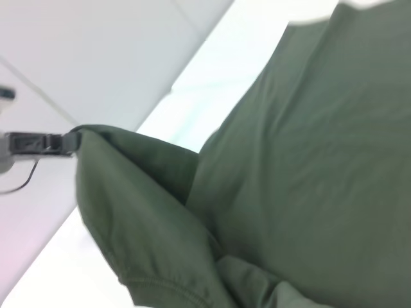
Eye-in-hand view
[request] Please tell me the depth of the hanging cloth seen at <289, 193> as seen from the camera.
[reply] 43.3cm
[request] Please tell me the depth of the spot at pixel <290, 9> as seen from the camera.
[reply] 78.3cm
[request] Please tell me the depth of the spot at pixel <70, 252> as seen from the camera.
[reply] 75.8cm
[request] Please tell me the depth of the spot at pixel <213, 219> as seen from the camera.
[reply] 49.8cm
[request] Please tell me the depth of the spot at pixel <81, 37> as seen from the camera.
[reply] 89.4cm
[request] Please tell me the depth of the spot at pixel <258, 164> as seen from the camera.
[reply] 50.8cm
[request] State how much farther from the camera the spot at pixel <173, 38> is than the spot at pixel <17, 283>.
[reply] 18.3cm
